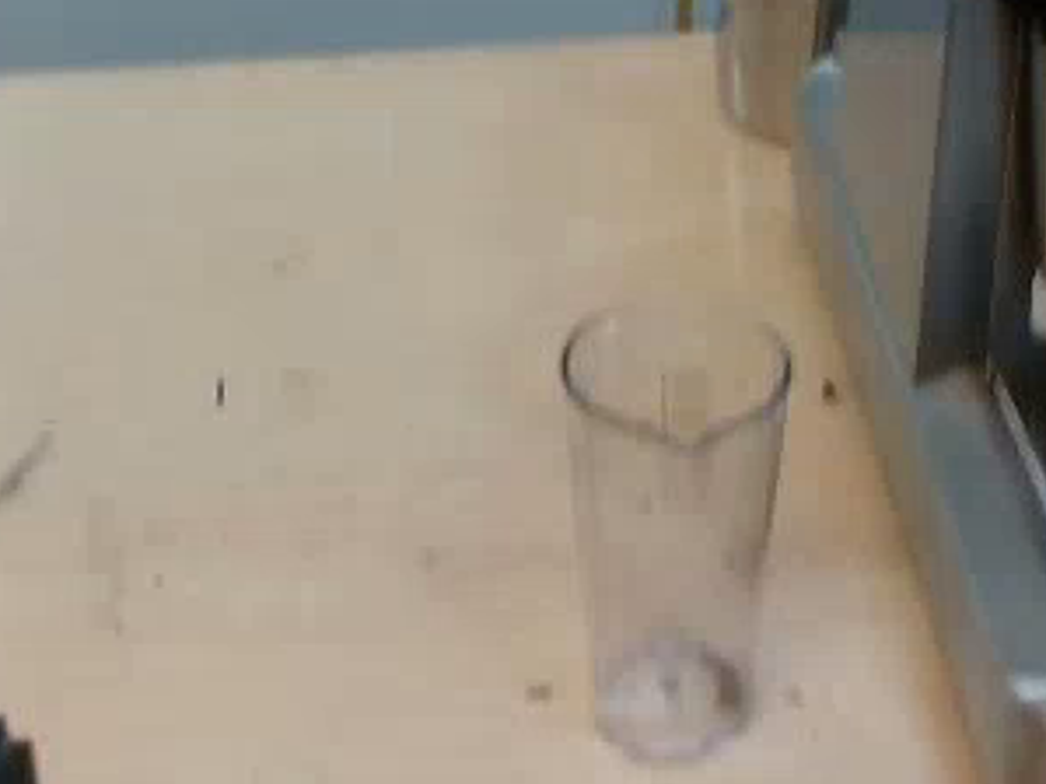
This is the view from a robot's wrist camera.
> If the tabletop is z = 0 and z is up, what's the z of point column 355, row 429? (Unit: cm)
0
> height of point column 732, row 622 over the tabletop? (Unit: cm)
4
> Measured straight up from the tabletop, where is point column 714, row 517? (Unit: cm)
8
